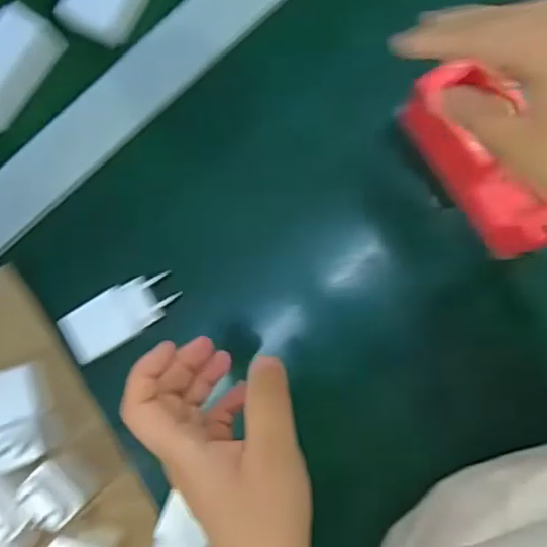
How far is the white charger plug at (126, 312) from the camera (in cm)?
44.9
